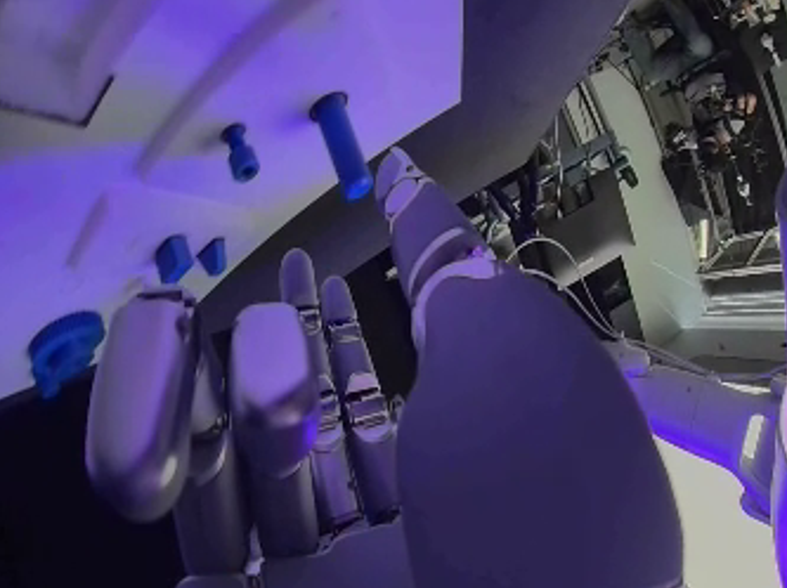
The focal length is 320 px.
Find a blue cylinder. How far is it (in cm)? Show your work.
Location: (334, 121)
Edge pixels: (325, 97), (356, 199)
Size in the image = sqrt((356 - 325)**2 + (199 - 97)**2) = 107 px
Physical size ~ 4.7 cm
Distance = focal length * physical size / size in the image = 320 * 4.7 / 107 = 14.1 cm
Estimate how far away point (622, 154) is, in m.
1.181
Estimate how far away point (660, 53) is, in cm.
163.2
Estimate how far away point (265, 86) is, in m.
0.108
